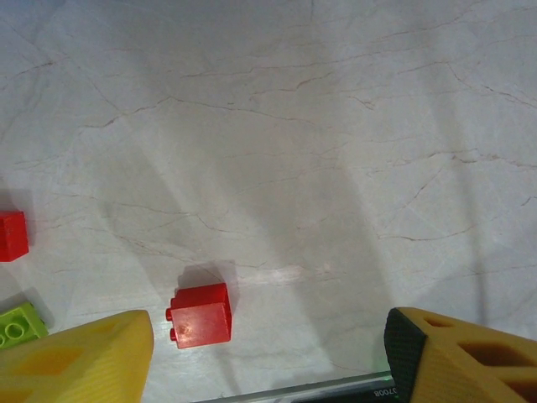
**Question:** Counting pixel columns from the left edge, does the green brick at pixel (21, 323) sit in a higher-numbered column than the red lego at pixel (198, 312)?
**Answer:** No.

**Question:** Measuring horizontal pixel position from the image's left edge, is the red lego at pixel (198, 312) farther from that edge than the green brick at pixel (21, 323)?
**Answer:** Yes.

